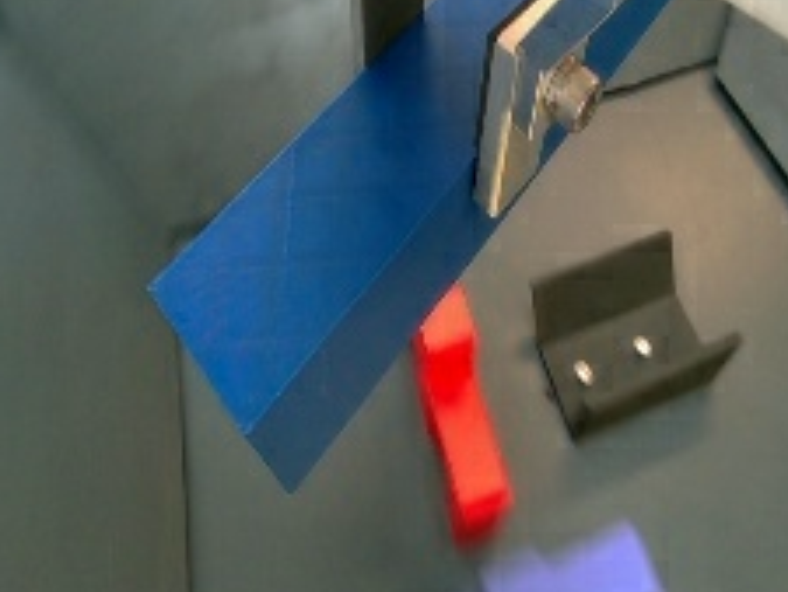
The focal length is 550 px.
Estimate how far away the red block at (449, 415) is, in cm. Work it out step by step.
True size ~ 3.4 cm
Edge pixels: (429, 420), (484, 408)
Size in the image = sqrt((484 - 429)**2 + (420 - 408)**2) = 56 px
Distance = focal length * true size / size in the image = 550 * 3.4 / 56 = 33.4 cm
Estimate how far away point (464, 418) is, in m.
0.339
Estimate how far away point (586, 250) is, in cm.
47.2
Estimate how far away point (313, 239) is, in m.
0.134
